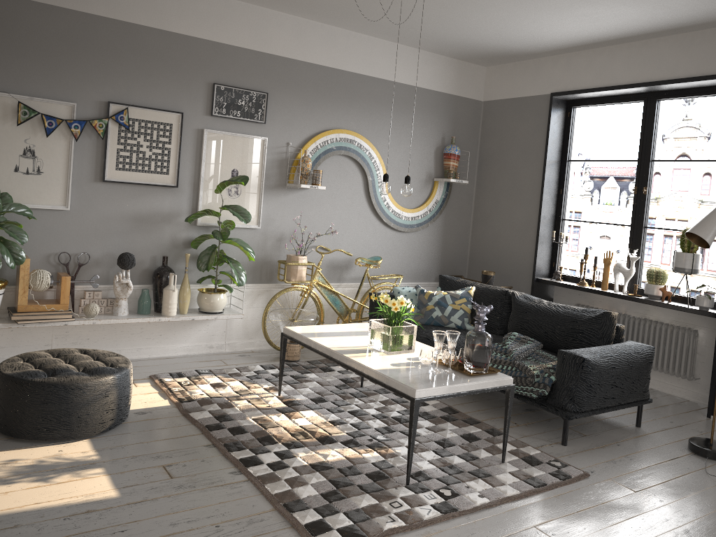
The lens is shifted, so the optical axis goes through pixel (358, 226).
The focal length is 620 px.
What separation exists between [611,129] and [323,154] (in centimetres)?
3866

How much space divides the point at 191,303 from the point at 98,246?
89 cm

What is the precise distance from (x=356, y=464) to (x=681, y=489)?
5.88 ft

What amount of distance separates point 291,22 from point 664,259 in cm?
3674

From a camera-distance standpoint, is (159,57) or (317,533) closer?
(317,533)

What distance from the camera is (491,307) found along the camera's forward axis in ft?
11.6

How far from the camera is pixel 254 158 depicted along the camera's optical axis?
17.7ft

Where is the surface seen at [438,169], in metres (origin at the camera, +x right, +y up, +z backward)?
(0.86, 0.60, -6.60)

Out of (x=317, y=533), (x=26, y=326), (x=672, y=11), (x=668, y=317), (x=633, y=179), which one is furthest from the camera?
(x=633, y=179)

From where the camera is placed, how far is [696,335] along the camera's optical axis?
5.06 m

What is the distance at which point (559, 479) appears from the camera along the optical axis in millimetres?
3343

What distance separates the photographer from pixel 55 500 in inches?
107

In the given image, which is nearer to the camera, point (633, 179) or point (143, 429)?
point (143, 429)

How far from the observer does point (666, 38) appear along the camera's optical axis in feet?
16.9

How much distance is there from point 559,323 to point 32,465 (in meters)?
3.46

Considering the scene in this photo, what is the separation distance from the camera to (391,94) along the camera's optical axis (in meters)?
6.17

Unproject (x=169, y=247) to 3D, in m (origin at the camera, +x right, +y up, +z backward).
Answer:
(-1.54, -0.18, -5.05)

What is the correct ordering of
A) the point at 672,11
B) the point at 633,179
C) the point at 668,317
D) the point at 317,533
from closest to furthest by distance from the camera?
the point at 317,533
the point at 672,11
the point at 668,317
the point at 633,179

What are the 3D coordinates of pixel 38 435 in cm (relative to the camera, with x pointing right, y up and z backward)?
(-167, -110, -325)

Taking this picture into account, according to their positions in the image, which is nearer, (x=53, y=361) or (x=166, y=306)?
(x=53, y=361)

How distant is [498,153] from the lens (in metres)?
6.65

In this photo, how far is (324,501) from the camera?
287 centimetres

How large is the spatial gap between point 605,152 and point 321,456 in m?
40.9
